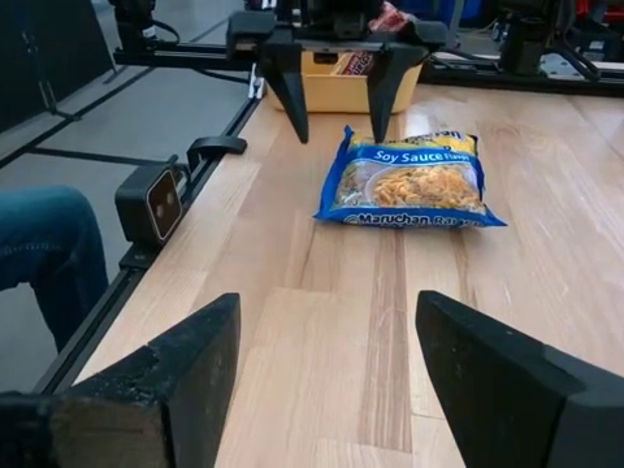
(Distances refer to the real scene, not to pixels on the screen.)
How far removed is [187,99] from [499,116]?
2626mm

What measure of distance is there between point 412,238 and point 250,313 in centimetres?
14.7

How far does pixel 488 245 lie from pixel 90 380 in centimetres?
32.6

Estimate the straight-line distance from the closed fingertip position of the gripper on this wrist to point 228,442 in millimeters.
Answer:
134

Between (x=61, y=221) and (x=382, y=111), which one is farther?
(x=61, y=221)

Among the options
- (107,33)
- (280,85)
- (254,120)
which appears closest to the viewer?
(280,85)

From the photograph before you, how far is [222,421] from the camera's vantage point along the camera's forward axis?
88 millimetres

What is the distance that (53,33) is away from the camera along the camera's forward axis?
2.552 m

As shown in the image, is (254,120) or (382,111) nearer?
(382,111)

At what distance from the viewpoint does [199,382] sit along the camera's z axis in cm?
7.1

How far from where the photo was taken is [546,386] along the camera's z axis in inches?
2.45

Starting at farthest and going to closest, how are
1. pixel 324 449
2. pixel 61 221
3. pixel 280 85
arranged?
1. pixel 61 221
2. pixel 280 85
3. pixel 324 449

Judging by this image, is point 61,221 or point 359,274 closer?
point 359,274

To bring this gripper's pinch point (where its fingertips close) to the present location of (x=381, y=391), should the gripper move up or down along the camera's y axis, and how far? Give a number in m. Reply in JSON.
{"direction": "down", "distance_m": 0.067}

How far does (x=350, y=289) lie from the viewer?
0.960ft

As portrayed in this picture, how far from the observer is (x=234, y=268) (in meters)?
0.303

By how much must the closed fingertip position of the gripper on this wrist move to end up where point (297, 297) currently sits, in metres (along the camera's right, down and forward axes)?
(-0.014, 0.023, 0.174)

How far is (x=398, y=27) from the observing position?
1.189 feet

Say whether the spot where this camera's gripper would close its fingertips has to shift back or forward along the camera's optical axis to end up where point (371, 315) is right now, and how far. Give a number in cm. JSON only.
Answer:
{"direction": "forward", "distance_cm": 16.5}

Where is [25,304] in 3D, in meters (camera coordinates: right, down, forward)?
(-0.906, 0.224, 1.263)

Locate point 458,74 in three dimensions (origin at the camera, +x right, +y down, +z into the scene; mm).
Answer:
(212, -232, 626)

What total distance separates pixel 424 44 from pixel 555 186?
189 millimetres

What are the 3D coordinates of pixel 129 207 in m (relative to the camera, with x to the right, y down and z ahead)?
(-0.129, -0.019, 0.289)

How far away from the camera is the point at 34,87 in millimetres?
2436

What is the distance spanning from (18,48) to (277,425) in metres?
2.915

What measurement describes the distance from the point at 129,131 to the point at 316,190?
232.1 centimetres

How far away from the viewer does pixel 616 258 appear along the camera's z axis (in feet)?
1.089
